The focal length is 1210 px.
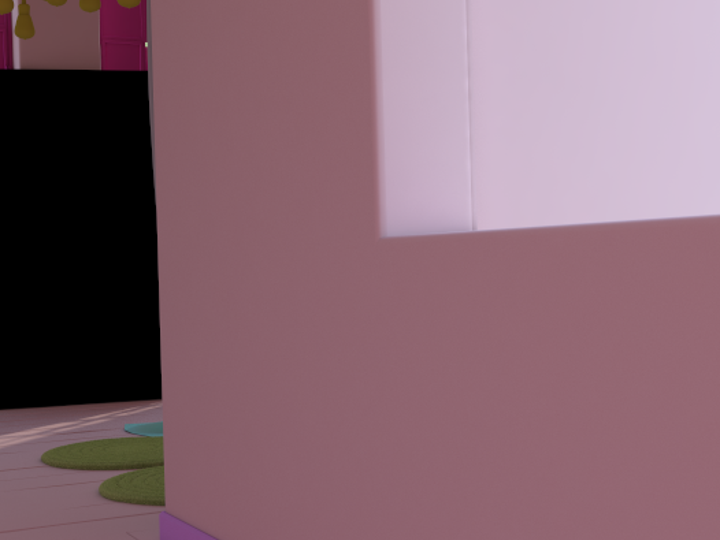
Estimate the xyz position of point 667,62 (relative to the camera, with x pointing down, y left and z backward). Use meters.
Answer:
(-0.51, -0.75, -2.99)

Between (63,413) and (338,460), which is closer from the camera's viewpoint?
(338,460)

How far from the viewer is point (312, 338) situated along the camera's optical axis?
281 centimetres

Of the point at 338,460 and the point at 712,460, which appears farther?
the point at 338,460

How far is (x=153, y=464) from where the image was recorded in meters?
5.26

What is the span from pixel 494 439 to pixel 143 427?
4.43 metres

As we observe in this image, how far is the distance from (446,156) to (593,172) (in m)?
0.46

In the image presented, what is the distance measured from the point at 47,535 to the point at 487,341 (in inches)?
91.8

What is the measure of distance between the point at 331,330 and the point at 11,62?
6.12 meters

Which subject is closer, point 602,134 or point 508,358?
point 508,358

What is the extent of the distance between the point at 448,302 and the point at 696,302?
65cm

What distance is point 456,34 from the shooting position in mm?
2611

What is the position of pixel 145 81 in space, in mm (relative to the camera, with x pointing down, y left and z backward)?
(-1282, 1455, -8212)

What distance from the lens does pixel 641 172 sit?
2.95 meters

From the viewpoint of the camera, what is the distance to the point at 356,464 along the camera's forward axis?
2.63 meters

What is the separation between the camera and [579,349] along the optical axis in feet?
6.39

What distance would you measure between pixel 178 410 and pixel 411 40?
155 cm

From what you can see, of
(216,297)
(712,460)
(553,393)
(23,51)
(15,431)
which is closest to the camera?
(712,460)

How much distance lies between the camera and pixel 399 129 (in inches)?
100

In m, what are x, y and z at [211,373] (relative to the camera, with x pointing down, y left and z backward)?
(0.29, 0.42, -3.38)

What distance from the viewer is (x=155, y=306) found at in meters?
7.96

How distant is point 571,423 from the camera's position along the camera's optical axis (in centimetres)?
197

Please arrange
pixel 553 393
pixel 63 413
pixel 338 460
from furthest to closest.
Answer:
pixel 63 413 > pixel 338 460 > pixel 553 393
